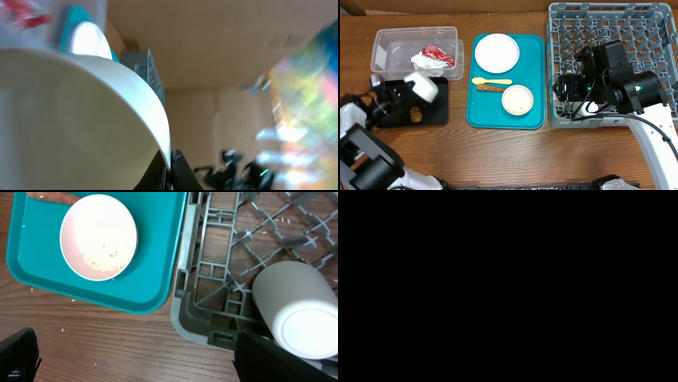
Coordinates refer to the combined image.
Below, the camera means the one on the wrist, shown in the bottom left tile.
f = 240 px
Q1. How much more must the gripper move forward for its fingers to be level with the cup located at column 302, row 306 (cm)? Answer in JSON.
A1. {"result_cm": 9.0}

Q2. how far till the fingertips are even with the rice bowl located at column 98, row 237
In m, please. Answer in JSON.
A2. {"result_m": 0.269}

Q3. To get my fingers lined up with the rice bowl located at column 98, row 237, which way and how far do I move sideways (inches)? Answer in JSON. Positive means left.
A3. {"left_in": 2.3}

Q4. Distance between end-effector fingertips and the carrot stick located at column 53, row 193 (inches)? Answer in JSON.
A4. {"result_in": 13.5}

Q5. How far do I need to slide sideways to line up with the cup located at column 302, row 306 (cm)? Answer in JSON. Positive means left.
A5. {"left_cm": -13.9}

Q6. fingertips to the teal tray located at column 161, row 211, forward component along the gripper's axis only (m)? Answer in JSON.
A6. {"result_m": 0.270}

